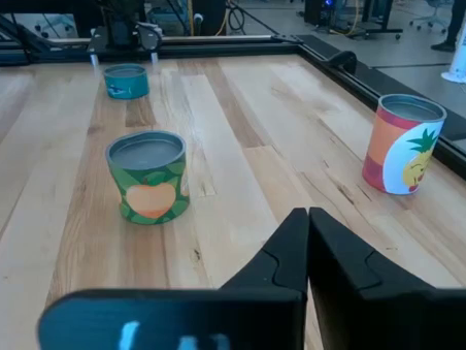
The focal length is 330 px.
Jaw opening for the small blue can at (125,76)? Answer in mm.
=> 60
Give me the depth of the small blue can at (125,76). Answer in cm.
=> 49.4
